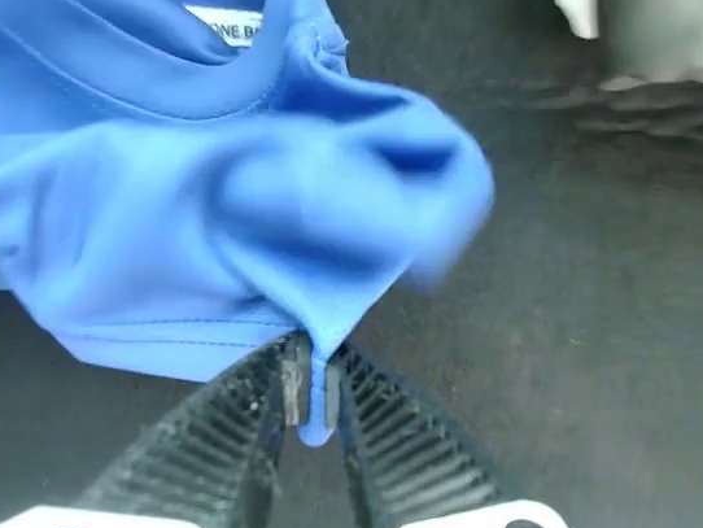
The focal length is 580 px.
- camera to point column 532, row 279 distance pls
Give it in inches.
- 8.0 in or so.
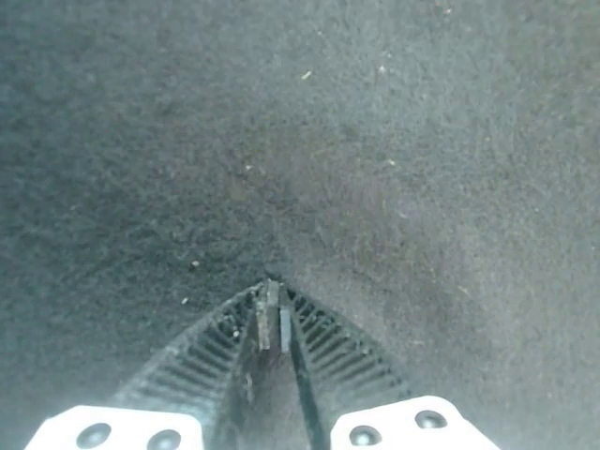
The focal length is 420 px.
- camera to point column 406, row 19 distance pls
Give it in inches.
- 5.0 in or so.
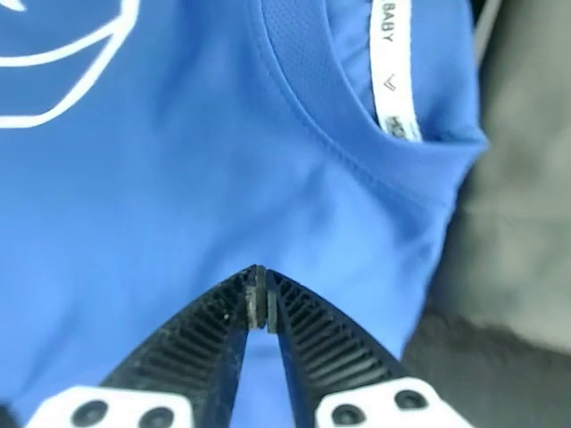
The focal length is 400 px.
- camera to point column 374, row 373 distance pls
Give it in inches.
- 3.4 in or so.
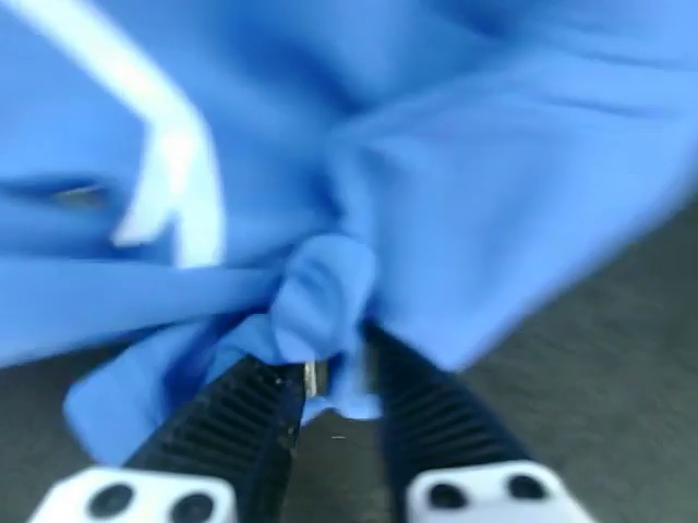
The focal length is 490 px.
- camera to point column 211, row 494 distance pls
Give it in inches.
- 2.9 in or so.
